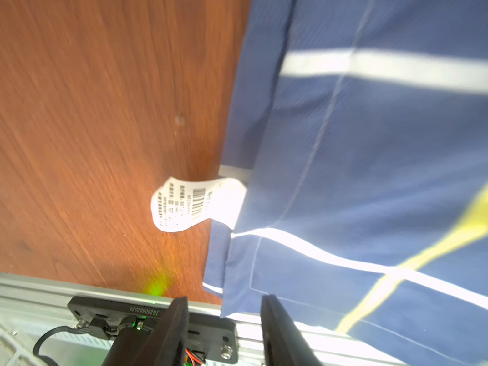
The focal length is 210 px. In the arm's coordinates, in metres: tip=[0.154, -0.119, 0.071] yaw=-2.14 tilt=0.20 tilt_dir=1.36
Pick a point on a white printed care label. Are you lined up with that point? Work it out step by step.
White printed care label: pixel (185, 202)
Spot straight below the gripper: (244, 211)
Error right in the image ≈ -0.033 m
Error up in the image ≈ 0.017 m
Image right, in the arm's axes = (cos(yaw), sin(yaw)) = (cos(-2.14), sin(-2.14)) = (-0.539, -0.842)
Image up, in the arm's axes = (-sin(yaw), cos(yaw)) = (0.842, -0.539)
Move = error right * image right + error up * image up = -0.033 * (-0.539, -0.842) + 0.017 * (0.842, -0.539) = (0.032, 0.019) m
New position = tip + move = (0.154, -0.119) + (0.032, 0.019) = (0.186, -0.100) m
Length of the move = sqrt(0.032^2 + 0.019^2) = 0.037 m
Lined up (within 0.02 m)? 0.037 >= 0.02, so no
